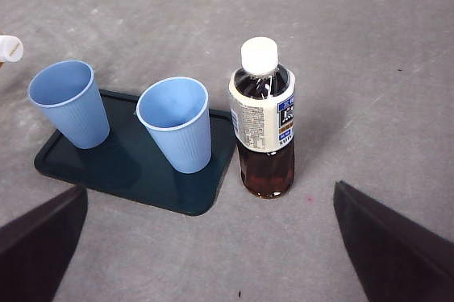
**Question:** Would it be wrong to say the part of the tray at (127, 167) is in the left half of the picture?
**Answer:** No

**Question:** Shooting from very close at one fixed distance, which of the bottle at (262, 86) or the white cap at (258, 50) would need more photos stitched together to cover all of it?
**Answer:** The bottle

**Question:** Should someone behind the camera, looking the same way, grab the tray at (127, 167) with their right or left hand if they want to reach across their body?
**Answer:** Right

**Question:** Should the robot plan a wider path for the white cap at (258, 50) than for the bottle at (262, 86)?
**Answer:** No

